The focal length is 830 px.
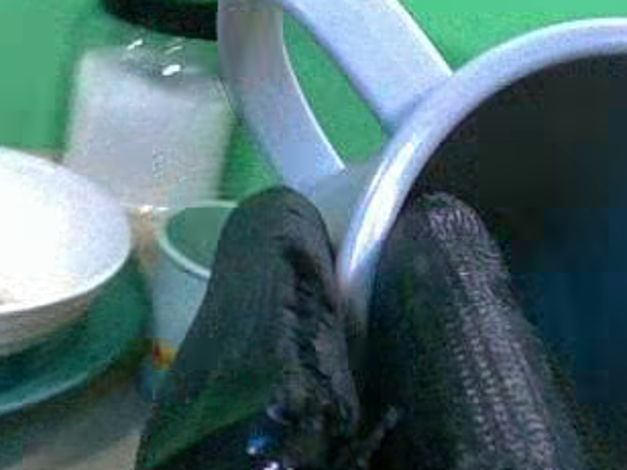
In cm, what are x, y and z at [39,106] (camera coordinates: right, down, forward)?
(-18.7, -8.8, 55.1)

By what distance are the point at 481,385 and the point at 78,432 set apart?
32.1 cm

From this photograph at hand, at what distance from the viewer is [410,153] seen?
84 mm

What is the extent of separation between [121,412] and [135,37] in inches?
8.76

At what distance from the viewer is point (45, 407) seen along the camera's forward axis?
0.361m

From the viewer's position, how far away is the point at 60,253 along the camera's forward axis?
387 mm

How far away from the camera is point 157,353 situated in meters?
0.370

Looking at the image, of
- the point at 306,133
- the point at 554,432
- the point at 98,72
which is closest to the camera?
the point at 554,432

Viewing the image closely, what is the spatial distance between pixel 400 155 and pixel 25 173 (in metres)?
0.362

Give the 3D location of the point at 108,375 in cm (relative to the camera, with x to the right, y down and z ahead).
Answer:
(-9.6, 6.6, 39.1)

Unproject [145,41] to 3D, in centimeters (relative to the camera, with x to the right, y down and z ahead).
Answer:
(-9.9, -11.4, 47.6)

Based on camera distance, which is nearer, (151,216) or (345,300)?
(345,300)

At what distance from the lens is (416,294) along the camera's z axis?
73 mm

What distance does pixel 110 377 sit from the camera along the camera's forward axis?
15.34 inches

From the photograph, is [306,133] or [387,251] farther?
[306,133]

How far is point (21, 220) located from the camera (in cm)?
40.4

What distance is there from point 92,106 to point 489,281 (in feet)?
1.495

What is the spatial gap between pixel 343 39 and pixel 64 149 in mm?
505

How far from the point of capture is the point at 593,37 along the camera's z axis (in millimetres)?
89

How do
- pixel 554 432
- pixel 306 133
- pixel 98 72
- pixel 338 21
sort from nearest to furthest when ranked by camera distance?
pixel 554 432, pixel 338 21, pixel 306 133, pixel 98 72

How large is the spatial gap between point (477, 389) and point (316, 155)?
0.268ft

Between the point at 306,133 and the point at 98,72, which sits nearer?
the point at 306,133

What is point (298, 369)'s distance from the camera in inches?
2.50
